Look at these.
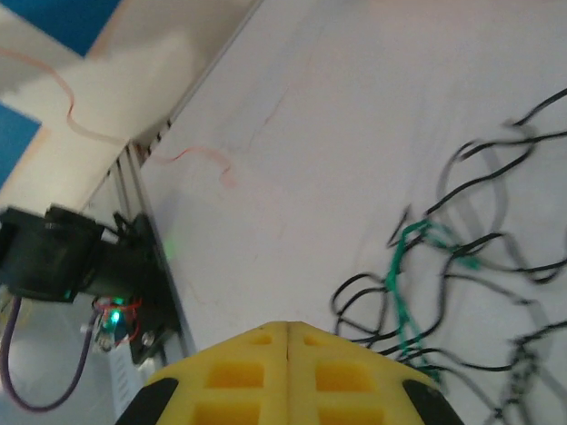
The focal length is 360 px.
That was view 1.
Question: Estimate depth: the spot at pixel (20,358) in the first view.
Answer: 23.5 inches

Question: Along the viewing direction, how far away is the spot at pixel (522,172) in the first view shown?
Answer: 7.9 inches

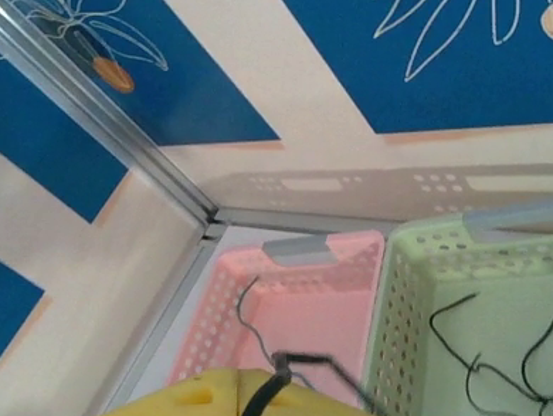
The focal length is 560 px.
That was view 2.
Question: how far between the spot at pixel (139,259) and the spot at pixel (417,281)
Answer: 17.7 inches

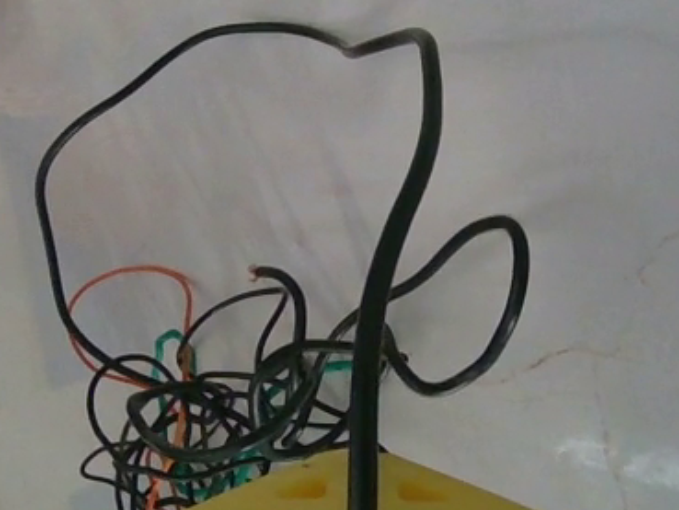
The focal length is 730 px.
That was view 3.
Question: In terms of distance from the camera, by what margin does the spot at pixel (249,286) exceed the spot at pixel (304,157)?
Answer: 1.4 inches

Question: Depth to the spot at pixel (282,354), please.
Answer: 8.1 inches

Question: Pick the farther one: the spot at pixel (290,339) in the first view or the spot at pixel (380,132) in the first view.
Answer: the spot at pixel (380,132) in the first view

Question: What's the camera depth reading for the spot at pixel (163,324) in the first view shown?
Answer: 14.0 inches

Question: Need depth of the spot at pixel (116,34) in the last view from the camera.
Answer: 10.3 inches

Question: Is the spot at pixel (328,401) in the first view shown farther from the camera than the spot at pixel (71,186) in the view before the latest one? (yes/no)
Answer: no

